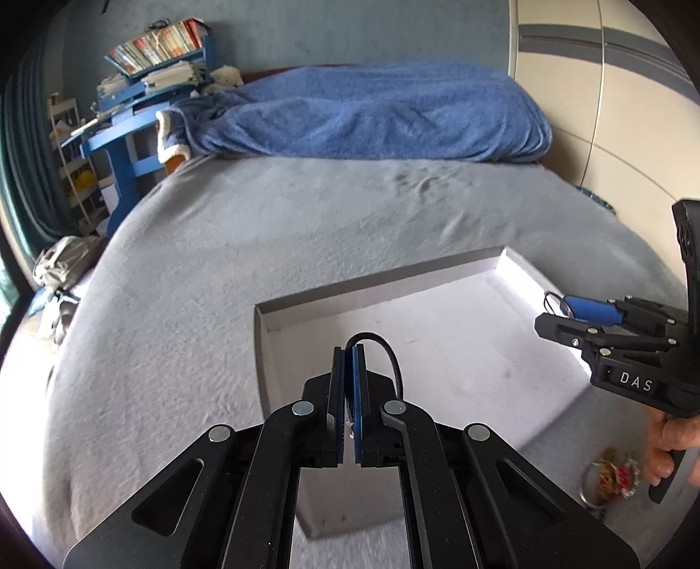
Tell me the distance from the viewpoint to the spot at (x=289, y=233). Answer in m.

In this image, the depth of the spot at (x=289, y=233) is roughly 0.382 m.

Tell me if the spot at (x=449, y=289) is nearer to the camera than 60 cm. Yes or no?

yes

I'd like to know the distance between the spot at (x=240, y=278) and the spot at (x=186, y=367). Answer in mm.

The segment joining the spot at (x=240, y=278) and the spot at (x=186, y=367) has a length of 132 mm.

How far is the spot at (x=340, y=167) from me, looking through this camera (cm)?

In this image, the depth of the spot at (x=340, y=167) is roughly 63.9 cm.

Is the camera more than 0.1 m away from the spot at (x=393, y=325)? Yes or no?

yes

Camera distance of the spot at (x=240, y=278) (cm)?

The camera is separated from the spot at (x=240, y=278) by 30.7 cm.

